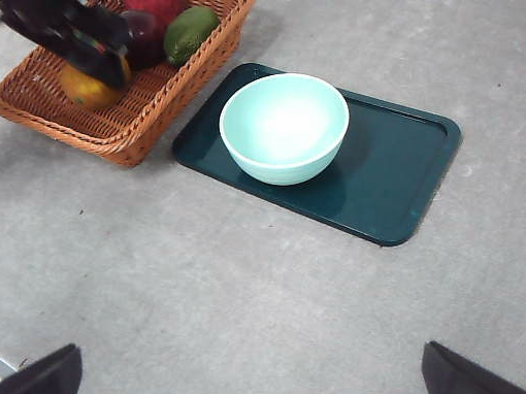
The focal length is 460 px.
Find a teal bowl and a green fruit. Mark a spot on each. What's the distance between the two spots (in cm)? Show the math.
Teal bowl: at (283, 124), depth ≈ 48.3 cm
Green fruit: at (194, 25), depth ≈ 52.3 cm
Offset across the image ≈ 15.5 cm
Depth offset = 52.3 - 48.3 = 4.0 cm
Total distance = √(offset across the image² + depth offset²) = √(15.5² + 4.0²) = 16.0 cm
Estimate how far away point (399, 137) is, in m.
0.477
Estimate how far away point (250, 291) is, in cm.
41.2
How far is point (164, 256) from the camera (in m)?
0.441
